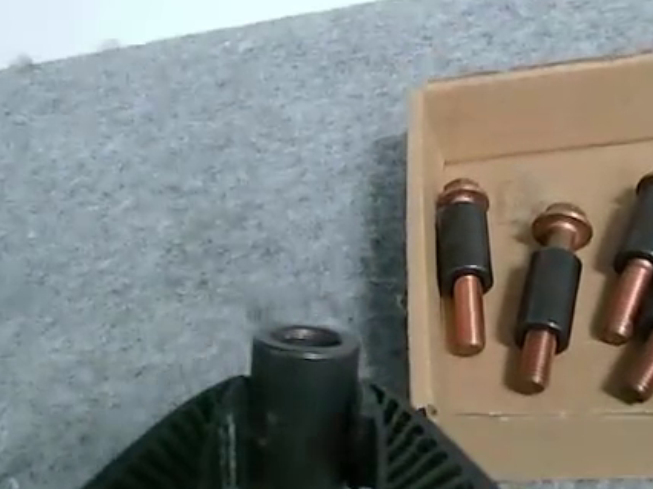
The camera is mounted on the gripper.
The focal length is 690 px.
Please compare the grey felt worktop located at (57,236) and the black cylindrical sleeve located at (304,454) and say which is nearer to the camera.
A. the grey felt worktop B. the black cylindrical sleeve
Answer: B.
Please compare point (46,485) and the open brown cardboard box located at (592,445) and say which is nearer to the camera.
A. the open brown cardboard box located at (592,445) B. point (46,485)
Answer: A.
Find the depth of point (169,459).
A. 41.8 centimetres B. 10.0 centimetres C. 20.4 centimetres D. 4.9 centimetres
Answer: B.
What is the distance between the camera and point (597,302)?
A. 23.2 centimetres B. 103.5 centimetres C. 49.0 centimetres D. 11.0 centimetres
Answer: A.
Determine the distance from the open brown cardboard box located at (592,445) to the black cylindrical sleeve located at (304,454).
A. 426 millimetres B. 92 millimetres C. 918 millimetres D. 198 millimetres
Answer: B.
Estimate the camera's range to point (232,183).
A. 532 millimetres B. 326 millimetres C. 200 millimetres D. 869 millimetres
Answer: B.
